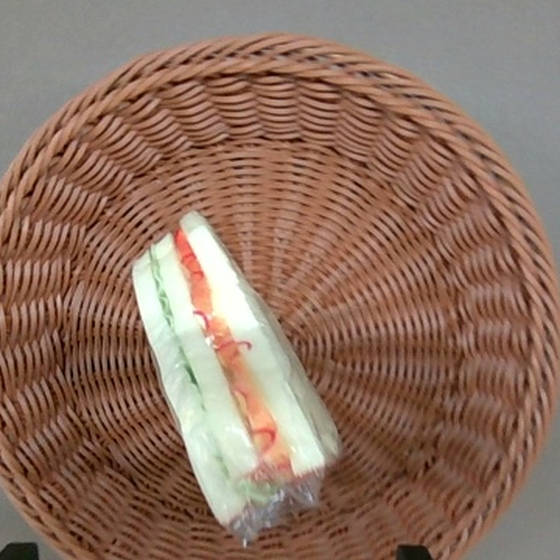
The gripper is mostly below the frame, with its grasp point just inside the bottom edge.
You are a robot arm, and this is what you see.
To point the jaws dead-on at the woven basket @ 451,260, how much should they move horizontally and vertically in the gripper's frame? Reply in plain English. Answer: Shift 11.1 cm right and 7.9 cm up.
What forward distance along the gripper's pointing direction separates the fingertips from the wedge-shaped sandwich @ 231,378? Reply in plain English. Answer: The wedge-shaped sandwich @ 231,378: 9.0 cm.
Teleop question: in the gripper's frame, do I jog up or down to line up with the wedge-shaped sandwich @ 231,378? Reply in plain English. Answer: It's up in the gripper's frame.
